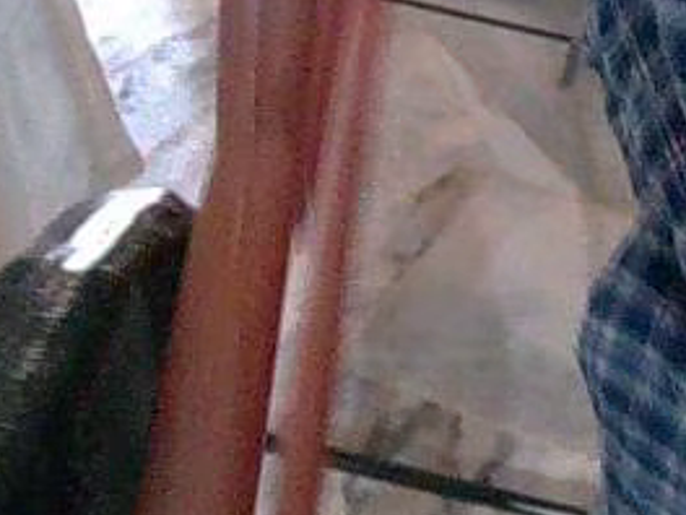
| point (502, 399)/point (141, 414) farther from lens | point (502, 399) |
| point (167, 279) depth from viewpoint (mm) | 87 |
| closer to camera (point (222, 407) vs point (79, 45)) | point (222, 407) |
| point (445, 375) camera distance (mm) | 921 |
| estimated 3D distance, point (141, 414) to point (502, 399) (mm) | 855 |
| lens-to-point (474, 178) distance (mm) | 1063 |
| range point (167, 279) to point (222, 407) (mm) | 12 |
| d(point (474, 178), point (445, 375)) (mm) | 237 |
